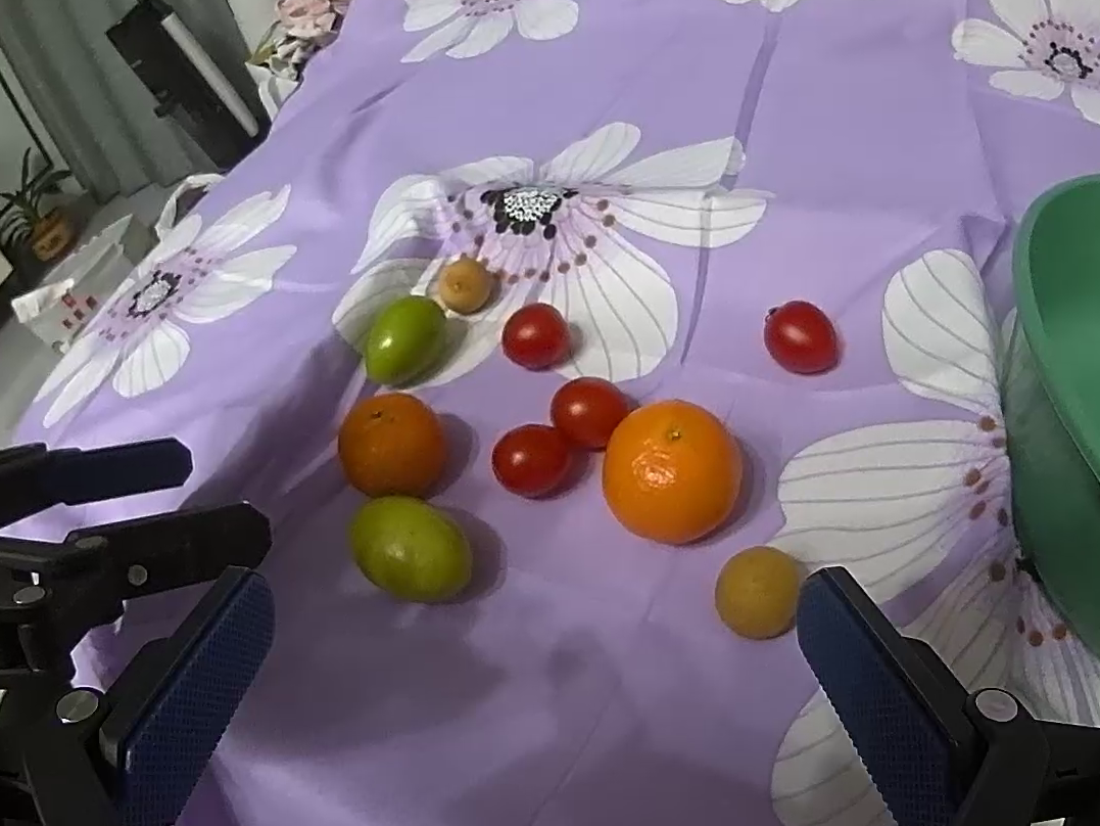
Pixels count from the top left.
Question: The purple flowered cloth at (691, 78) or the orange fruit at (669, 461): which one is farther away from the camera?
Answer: the purple flowered cloth

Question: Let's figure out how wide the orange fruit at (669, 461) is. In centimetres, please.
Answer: 4 cm

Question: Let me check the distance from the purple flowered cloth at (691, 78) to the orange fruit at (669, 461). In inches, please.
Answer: 14 in

